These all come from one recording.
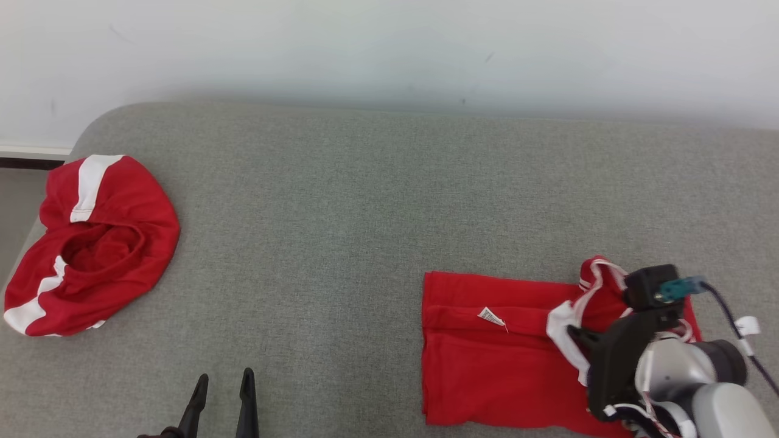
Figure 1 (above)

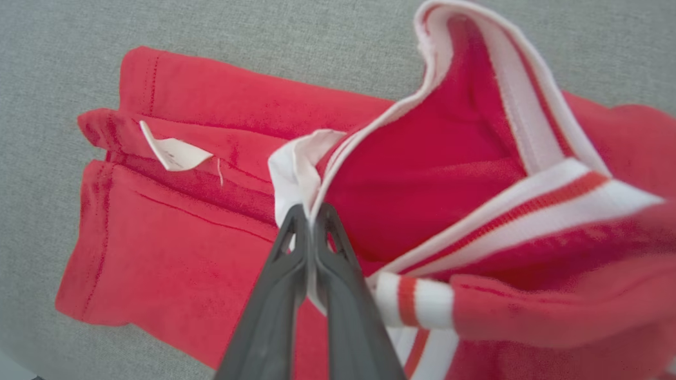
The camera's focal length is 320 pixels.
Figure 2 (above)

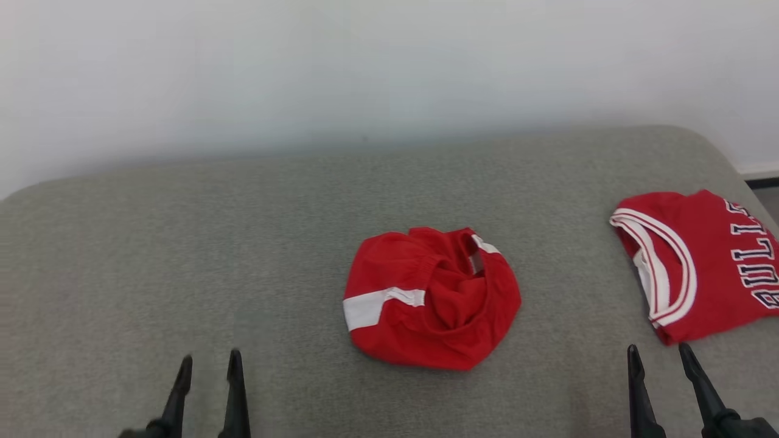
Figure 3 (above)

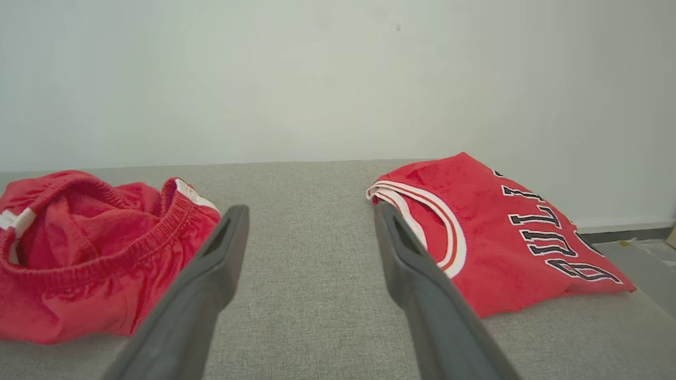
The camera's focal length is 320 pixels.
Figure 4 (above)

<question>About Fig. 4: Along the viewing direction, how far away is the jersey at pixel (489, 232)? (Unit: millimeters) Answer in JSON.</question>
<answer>{"answer_mm": 298}</answer>
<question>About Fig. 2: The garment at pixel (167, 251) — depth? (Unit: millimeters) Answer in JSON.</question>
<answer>{"answer_mm": 175}</answer>
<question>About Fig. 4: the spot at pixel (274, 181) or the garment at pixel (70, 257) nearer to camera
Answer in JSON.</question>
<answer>{"answer": "garment at pixel (70, 257)"}</answer>
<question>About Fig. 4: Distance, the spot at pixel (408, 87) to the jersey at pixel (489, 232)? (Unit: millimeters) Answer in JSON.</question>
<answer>{"answer_mm": 427}</answer>
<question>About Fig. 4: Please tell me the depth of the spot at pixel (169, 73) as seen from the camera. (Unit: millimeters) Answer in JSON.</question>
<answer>{"answer_mm": 576}</answer>
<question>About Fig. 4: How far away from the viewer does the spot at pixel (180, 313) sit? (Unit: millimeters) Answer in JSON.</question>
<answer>{"answer_mm": 66}</answer>
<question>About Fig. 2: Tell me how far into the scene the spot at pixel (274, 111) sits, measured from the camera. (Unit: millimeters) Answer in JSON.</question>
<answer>{"answer_mm": 181}</answer>
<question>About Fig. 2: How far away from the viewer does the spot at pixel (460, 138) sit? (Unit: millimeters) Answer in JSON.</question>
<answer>{"answer_mm": 165}</answer>
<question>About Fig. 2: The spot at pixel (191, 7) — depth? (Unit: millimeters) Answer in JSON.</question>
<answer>{"answer_mm": 215}</answer>
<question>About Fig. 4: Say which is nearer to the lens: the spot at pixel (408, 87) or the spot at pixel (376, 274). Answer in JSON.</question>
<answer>{"answer": "spot at pixel (376, 274)"}</answer>
